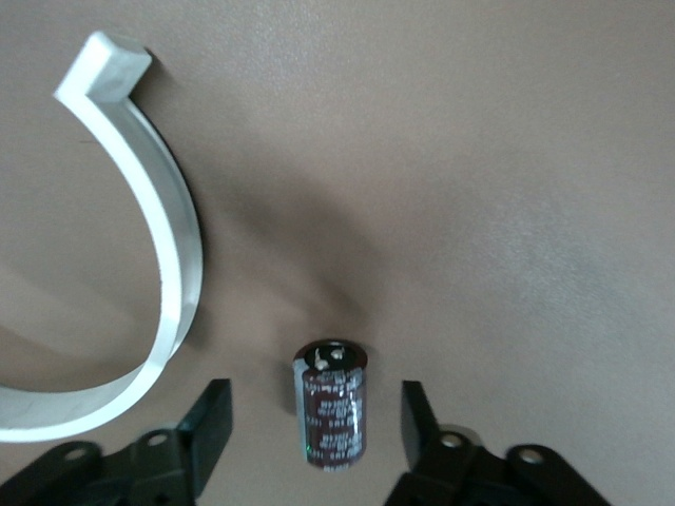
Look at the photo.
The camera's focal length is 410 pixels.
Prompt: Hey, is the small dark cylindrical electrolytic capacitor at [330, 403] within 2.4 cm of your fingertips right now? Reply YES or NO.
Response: YES.

